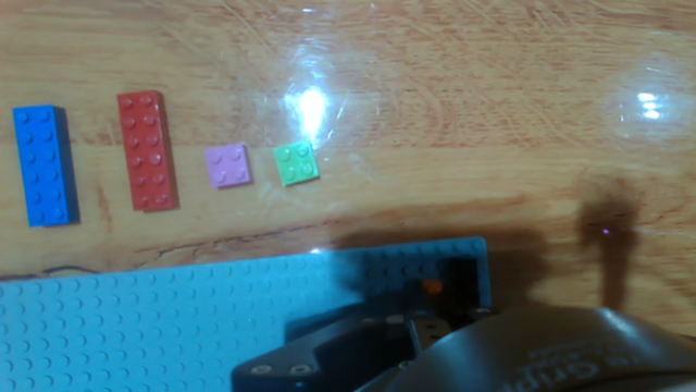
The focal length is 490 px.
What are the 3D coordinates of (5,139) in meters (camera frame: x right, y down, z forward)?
(-0.148, -0.025, 0.209)

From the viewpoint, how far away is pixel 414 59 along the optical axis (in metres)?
0.217

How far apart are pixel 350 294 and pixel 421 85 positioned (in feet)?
0.317

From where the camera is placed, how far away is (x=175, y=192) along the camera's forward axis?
21.2 centimetres

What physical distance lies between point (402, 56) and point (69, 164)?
0.150m

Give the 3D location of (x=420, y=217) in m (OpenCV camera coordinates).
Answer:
(0.029, 0.009, 0.220)

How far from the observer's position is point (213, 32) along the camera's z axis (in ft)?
0.695

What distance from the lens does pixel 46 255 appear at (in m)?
0.213

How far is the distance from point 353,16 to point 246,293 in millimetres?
129

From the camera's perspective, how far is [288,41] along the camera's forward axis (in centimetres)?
21.4

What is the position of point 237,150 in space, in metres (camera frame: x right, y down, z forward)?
(-0.049, -0.020, 0.206)

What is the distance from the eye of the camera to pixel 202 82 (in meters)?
0.213

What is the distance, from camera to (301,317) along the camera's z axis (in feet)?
0.700

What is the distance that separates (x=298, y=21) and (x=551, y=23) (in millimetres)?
112

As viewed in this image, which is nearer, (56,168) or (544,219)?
(56,168)

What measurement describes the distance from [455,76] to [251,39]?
9.0 centimetres

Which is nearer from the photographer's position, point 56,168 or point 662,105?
point 56,168

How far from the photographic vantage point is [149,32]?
21.1 centimetres

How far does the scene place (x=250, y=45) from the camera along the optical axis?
0.213 meters

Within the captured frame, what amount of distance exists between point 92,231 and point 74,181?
23mm
